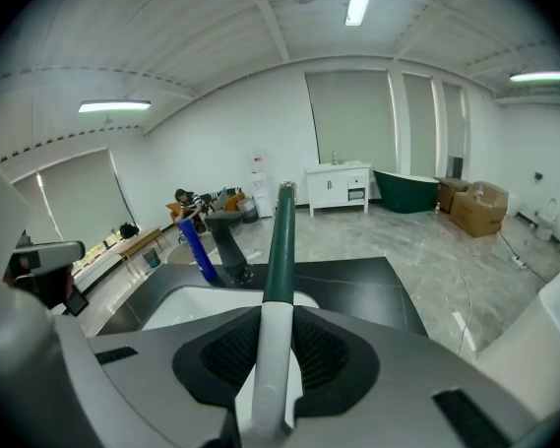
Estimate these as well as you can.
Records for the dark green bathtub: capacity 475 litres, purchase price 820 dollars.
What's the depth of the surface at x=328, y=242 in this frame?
Roughly 1.75 m
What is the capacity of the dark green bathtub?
475 litres
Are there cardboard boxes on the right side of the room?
Yes
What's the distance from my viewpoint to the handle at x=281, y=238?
Roughly 0.12 m
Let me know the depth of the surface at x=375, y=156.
Roughly 2.32 m
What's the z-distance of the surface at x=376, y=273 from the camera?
Roughly 0.30 m
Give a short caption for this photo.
Gripper view of a bright room with a bathtub
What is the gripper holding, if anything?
A green and white stick-like object
